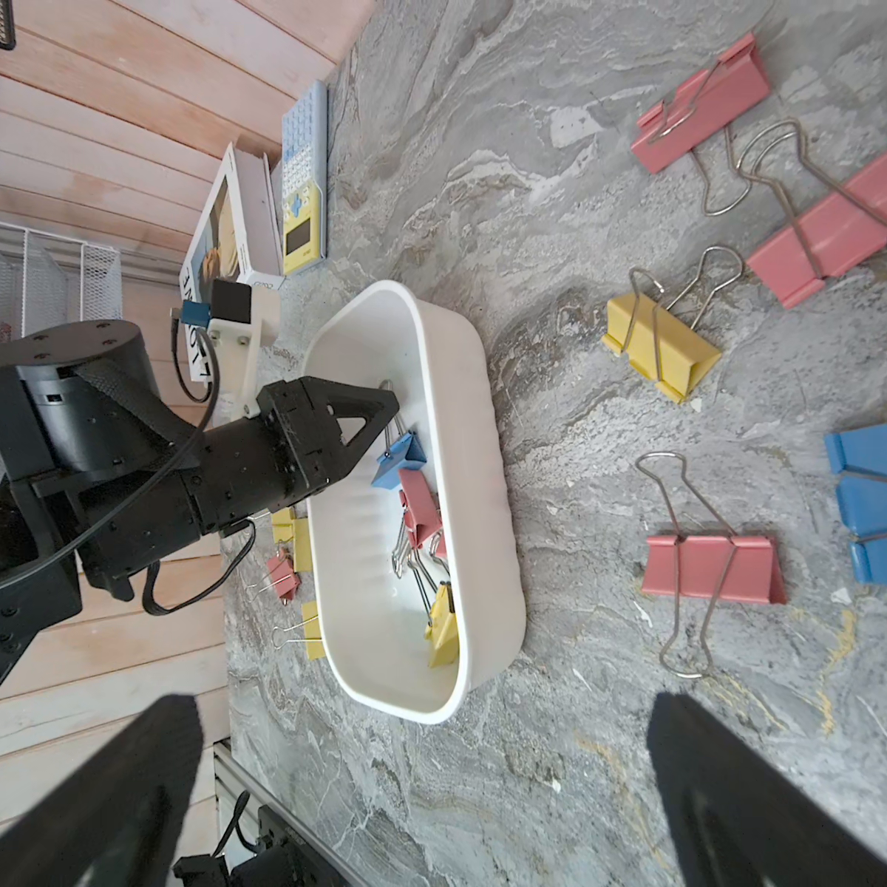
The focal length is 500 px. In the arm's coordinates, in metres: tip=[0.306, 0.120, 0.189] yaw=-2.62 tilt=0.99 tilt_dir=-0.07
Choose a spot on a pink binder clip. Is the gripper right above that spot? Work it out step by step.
Pink binder clip: at (715, 568)
Where the gripper would land: (751, 582)
Error right in the image ≈ -0.014 m
Error up in the image ≈ 0.002 m
Image right, in the arm's axes = (cos(yaw), sin(yaw)) = (cos(-2.62), sin(-2.62)) = (-0.867, -0.498)
Image up, in the arm's axes = (-sin(yaw), cos(yaw)) = (0.498, -0.867)
Move = error right × image right + error up × image up = -0.014 × (-0.867, -0.498) + 0.002 × (0.498, -0.867) = (0.013, 0.005) m
New position = tip + move = (0.306, 0.120) + (0.013, 0.005) = (0.319, 0.125) m
Distance to move = √(0.013² + 0.005²) = 0.014 m
Lined up (within 0.02 m)? 0.014 < 0.02, so yes
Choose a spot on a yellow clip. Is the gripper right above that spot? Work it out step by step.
Yellow clip: at (439, 636)
Where the gripper would land: (751, 582)
Error right in the image ≈ -0.182 m
Error up in the image ≈ -0.067 m
Image right, in the arm's axes = (cos(yaw), sin(yaw)) = (cos(-2.62), sin(-2.62)) = (-0.867, -0.498)
Image up, in the arm's axes = (-sin(yaw), cos(yaw)) = (0.498, -0.867)
Move = error right × image right + error up × image up = -0.182 × (-0.867, -0.498) + (-0.067) × (0.498, -0.867) = (0.124, 0.149) m
New position = tip + move = (0.306, 0.120) + (0.124, 0.149) = (0.430, 0.269) m
Distance to move = √(0.124² + 0.149²) = 0.194 m
Lined up (within 0.02 m)? 0.194 ≥ 0.02, so no
